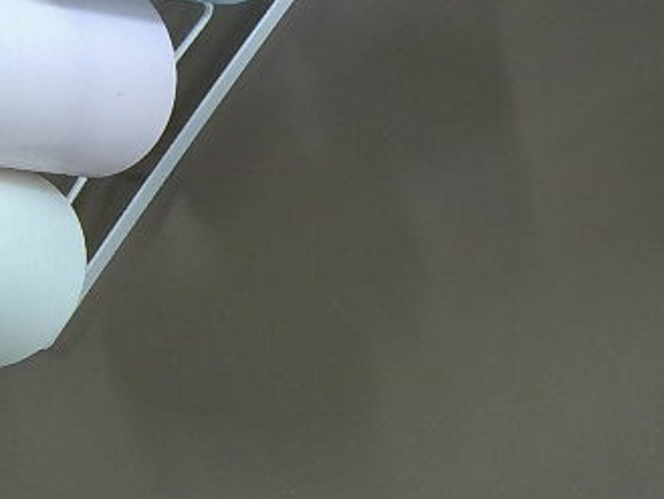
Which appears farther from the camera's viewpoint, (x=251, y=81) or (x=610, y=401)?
(x=251, y=81)

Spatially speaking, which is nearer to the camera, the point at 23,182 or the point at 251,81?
the point at 23,182

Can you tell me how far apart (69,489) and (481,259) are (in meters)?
0.207

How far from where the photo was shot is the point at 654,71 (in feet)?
1.335

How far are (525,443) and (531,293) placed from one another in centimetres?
6.5

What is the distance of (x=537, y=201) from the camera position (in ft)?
1.346

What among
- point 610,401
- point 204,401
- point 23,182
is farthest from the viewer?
point 204,401

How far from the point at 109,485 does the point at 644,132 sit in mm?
283

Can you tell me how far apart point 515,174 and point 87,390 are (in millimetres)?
213

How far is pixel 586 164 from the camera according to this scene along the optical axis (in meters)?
0.408

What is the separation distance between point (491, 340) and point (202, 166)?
0.501 ft

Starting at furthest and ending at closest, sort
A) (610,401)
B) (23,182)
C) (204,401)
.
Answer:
(204,401) → (610,401) → (23,182)

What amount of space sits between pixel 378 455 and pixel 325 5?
0.205 meters

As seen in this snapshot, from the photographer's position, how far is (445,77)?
42.3 centimetres

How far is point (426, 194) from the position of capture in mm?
419

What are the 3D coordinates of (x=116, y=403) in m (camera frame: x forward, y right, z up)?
(0.433, -0.094, -0.068)

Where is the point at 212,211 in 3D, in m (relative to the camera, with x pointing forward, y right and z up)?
(0.435, -0.053, 0.017)

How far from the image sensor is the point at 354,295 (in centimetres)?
42.0

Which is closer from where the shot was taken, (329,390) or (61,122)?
(61,122)

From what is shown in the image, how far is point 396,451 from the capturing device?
0.410m

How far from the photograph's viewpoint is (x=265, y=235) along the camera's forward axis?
0.430 meters

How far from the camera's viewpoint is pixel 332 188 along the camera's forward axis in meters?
0.427

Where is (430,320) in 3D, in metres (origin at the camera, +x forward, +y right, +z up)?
(0.413, 0.044, -0.031)
